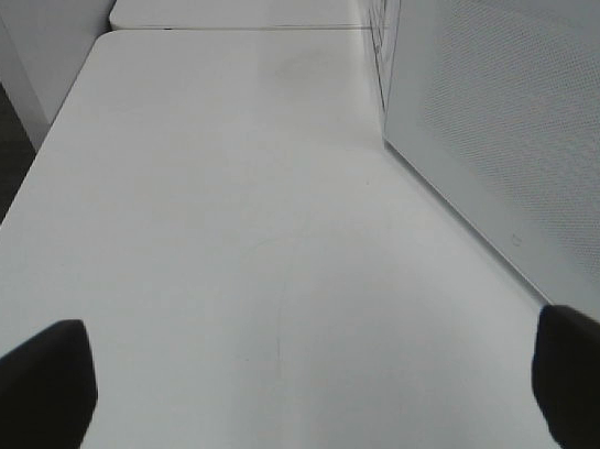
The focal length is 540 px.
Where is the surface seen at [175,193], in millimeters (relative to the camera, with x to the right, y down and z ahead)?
(-115, -29, 506)

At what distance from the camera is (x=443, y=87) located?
0.419m

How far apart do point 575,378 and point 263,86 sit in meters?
0.547

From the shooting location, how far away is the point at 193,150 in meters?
0.544

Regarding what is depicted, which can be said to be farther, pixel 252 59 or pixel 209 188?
pixel 252 59

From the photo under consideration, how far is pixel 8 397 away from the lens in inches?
3.59

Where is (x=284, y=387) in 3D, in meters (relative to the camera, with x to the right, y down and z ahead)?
(-0.011, 0.112, 0.379)

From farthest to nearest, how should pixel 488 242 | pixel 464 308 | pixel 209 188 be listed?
pixel 209 188, pixel 488 242, pixel 464 308

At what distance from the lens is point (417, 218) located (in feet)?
1.563

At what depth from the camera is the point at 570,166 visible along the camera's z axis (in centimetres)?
33.7

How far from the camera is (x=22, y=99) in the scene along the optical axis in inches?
21.75

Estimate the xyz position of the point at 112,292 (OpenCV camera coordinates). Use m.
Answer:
(-0.148, 0.053, 0.436)

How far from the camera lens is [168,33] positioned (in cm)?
69.1

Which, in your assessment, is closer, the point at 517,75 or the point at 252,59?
the point at 517,75

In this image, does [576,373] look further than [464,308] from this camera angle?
No

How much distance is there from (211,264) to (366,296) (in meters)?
0.129

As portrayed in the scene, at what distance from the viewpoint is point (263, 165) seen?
0.527m

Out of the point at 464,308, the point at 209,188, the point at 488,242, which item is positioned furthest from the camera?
the point at 209,188

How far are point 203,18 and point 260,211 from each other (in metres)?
0.356

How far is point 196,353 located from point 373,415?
13.2 centimetres

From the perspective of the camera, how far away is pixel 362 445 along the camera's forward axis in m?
0.352

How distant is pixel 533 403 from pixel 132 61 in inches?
21.84

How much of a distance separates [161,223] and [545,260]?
313 mm
